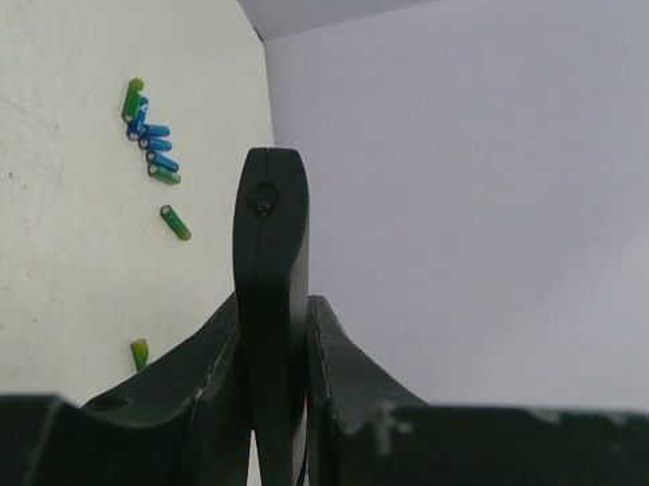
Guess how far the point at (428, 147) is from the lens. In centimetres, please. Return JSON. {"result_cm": 88.0}
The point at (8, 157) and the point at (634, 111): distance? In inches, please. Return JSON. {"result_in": 34.1}
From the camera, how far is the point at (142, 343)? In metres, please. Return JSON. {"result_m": 0.370}
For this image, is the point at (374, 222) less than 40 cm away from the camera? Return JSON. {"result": false}
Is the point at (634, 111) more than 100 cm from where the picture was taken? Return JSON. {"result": false}
